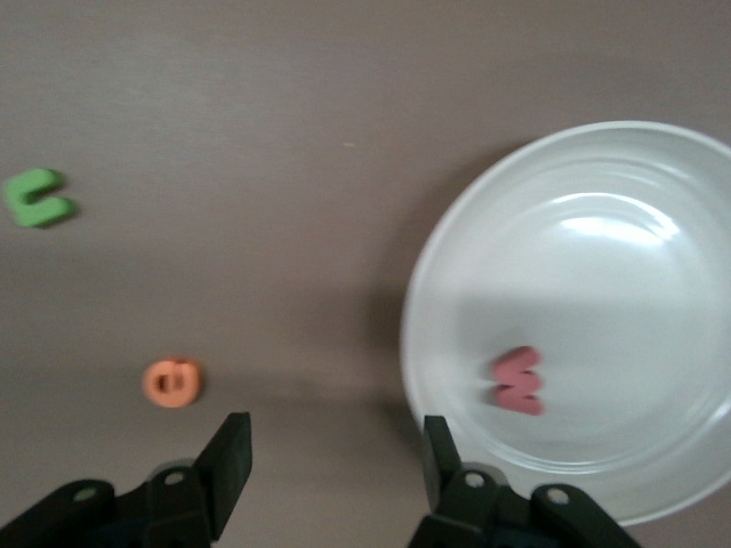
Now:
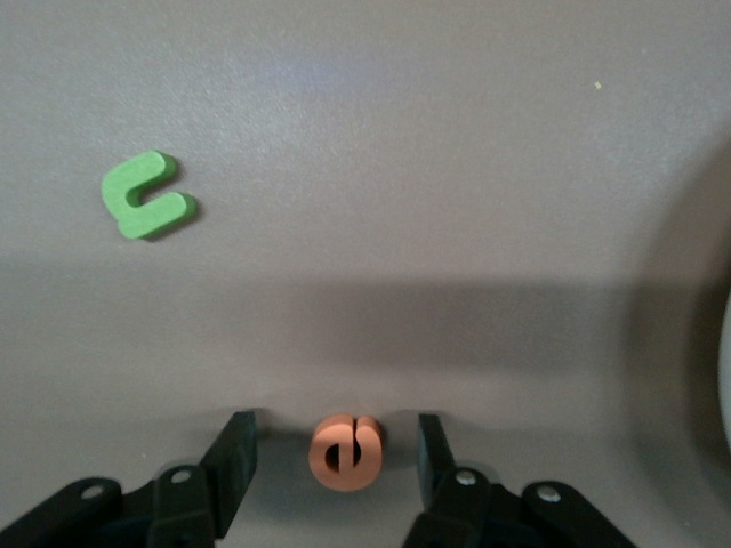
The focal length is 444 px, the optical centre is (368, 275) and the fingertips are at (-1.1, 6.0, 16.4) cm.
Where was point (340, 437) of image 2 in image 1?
[166, 369]
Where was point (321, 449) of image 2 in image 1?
[152, 376]
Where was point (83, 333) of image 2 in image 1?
out of view
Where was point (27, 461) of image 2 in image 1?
out of view
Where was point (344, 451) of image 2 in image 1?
[168, 379]
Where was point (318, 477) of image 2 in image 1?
[149, 395]
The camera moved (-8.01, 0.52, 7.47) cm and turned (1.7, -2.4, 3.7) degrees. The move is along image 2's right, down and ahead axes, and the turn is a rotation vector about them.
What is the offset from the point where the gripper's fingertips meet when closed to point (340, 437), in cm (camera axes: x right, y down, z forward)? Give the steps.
In image 1: (166, 369)
Lens distortion: small
Without the rotation = (166, 369) rotated by (-1.7, 2.4, -3.7) degrees = (193, 393)
Shift in x = 193 − 340 = -147 px
Pixels from centre = 193 − 368 = -175 px
Depth = (focal length × move right − pixels from centre × move ahead) / shift = (444 × (-8.01) − (-175) × 7.47) / (-147) = (-3556.44 − (-1307.25)) / (-147) = -2249.19 / (-147) = 15.3 cm
Right of the camera = (x − centre x) × depth / focal length = (340 − 368) × 15.3 / 444 = -1.0 cm
Down from the camera = (y − centre y) × depth / focal length = (437 − 275) × 15.3 / 444 = 5.6 cm
Offset = (right, down, depth) − fingertips = (-1.0, 5.6, 15.3) − (-1.1, 6.0, 16.4) = (0.1, -0.4, -1.1) cm
If I closed now, would that point be between the fingertips? yes
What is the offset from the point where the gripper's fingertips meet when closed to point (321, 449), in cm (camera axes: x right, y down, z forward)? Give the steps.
In image 1: (152, 376)
Lens distortion: small
Without the rotation = (152, 376) rotated by (-1.7, 2.4, -3.7) degrees = (180, 401)
Shift in x = 180 − 321 = -141 px
Pixels from centre = 180 − 368 = -188 px
Depth = (focal length × move right − pixels from centre × move ahead) / shift = (444 × (-8.01) − (-188) × 7.47) / (-141) = (-3556.44 − (-1404.36)) / (-141) = -2152.08 / (-141) = 15.3 cm
Right of the camera = (x − centre x) × depth / focal length = (321 − 368) × 15.3 / 444 = -1.6 cm
Down from the camera = (y − centre y) × depth / focal length = (449 − 275) × 15.3 / 444 = 6.0 cm
Offset = (right, down, depth) − fingertips = (-1.6, 6.0, 15.3) − (-1.1, 6.0, 16.4) = (-0.5, 0.0, -1.1) cm
If I closed now, would that point be between the fingertips? yes
